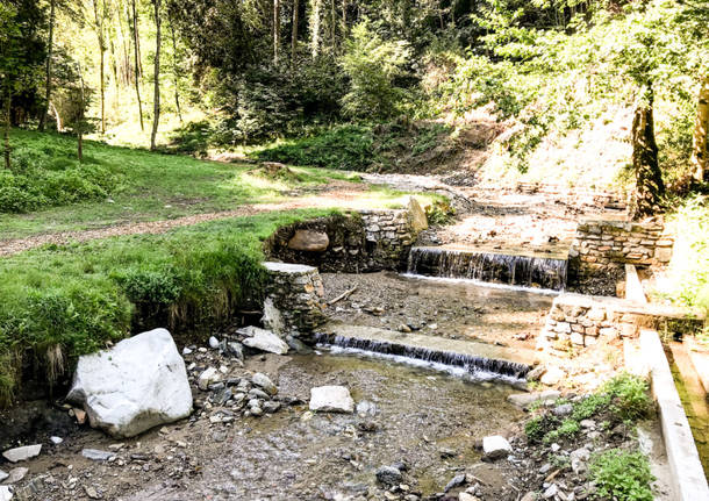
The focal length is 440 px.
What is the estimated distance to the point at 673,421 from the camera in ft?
11.8

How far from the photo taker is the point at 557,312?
643 cm

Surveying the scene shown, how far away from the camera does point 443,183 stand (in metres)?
20.2

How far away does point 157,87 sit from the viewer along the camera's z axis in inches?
969

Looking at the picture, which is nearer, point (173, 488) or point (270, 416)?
point (173, 488)

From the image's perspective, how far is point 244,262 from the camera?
7.62 m

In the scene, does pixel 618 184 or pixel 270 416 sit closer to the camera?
pixel 270 416

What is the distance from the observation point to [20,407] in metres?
4.49

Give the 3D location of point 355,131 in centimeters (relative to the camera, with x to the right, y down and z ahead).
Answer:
(4, -720, 2675)

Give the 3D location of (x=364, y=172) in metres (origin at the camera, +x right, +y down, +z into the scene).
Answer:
(0.53, -4.15, 23.45)

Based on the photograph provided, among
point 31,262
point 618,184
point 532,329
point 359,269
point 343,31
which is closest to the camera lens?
point 31,262

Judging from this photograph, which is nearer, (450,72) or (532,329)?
(532,329)

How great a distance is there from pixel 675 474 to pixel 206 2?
3429 cm

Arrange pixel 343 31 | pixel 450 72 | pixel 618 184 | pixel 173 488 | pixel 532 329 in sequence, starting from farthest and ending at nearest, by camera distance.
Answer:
pixel 343 31 > pixel 450 72 > pixel 618 184 > pixel 532 329 > pixel 173 488

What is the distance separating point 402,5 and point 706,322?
32.5 m

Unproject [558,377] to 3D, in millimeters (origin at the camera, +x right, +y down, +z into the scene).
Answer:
(2666, 1656, 5758)

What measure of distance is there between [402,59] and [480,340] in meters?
24.5

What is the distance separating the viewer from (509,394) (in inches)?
226

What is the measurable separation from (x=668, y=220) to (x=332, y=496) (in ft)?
29.7

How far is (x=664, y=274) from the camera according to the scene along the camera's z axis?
8328mm

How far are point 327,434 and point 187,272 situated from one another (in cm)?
334

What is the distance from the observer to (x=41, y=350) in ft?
15.3

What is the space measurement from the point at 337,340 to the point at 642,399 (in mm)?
4494
